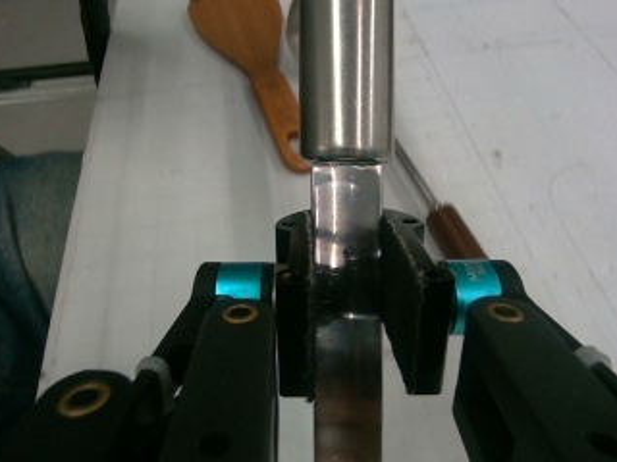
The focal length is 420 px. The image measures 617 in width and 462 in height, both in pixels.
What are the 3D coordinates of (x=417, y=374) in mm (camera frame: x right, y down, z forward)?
(20, 26, 76)

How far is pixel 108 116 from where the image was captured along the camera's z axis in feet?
0.946

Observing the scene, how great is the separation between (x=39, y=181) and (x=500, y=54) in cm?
37.7

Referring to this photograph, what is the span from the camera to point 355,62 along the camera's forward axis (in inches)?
3.29

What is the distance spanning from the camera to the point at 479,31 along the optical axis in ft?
1.096

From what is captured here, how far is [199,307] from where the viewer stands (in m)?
0.079

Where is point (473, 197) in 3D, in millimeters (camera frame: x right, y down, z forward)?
(95, -19, 242)

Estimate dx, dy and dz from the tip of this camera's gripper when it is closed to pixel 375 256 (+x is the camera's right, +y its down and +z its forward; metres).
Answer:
(0.006, -0.001, -0.025)

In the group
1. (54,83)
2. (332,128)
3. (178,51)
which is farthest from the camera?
(54,83)

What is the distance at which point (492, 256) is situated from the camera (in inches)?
8.78

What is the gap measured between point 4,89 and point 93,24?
4.319 ft

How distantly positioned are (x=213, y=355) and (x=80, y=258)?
0.199 m

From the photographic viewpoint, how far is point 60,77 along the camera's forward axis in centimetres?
135.6

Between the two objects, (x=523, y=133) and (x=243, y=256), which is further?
(x=523, y=133)

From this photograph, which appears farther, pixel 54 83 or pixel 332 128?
pixel 54 83

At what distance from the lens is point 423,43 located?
1.074 ft

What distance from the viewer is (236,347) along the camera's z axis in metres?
0.061

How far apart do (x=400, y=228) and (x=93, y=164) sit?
0.239m

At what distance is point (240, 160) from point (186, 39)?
0.146 metres

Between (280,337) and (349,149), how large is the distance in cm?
4.0

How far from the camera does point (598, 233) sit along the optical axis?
227 millimetres

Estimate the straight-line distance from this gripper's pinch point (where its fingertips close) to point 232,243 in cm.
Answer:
12.6

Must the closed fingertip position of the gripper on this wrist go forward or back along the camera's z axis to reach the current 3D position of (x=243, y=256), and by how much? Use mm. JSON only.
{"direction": "forward", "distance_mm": 111}

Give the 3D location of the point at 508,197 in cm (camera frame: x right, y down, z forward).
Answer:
(11.5, -1.9, 24.2)

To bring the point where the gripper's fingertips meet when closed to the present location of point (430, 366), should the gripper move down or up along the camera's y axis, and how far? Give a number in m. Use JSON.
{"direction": "down", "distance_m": 0.018}

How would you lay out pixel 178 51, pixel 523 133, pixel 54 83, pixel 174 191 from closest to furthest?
1. pixel 174 191
2. pixel 523 133
3. pixel 178 51
4. pixel 54 83
